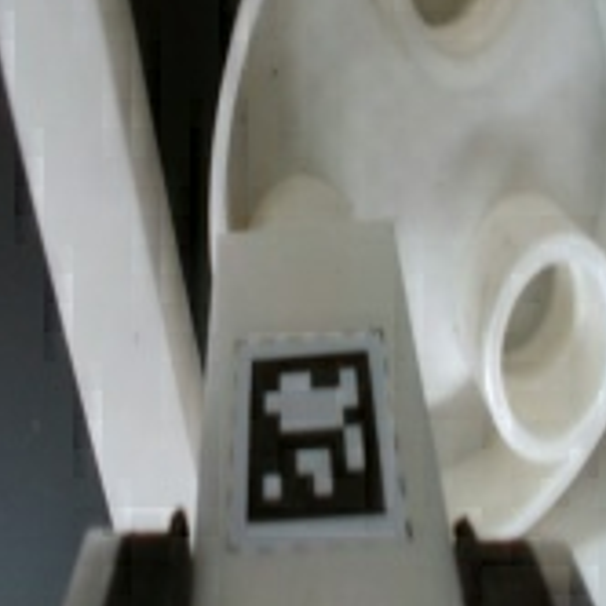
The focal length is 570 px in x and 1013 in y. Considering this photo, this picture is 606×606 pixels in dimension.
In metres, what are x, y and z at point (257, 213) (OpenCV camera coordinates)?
(-0.011, -0.013, 0.143)

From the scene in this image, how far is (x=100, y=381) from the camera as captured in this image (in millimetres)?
125

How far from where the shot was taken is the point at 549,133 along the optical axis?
14.7 cm

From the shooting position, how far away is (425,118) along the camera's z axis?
0.475ft

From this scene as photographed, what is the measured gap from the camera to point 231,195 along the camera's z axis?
5.32 inches

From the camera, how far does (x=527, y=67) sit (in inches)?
5.65

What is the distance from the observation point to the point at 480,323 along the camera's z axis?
13.8 cm

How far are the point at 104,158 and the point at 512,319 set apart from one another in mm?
105

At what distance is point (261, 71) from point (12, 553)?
0.105 m

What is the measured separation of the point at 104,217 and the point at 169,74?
1.32 inches

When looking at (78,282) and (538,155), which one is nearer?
(78,282)

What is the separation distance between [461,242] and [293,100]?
4.8 centimetres

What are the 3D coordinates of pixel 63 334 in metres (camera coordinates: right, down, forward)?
(-0.064, 0.005, 0.153)

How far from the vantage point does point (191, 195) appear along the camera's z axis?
14.7cm

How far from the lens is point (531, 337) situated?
0.506ft

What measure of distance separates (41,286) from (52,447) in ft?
0.087

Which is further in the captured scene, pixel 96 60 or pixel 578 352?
pixel 578 352

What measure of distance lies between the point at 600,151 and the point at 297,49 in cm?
7.8

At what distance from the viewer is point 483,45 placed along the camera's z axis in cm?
13.8

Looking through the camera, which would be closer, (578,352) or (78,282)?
(78,282)

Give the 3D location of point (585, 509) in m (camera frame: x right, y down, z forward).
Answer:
(0.070, 0.029, 0.147)
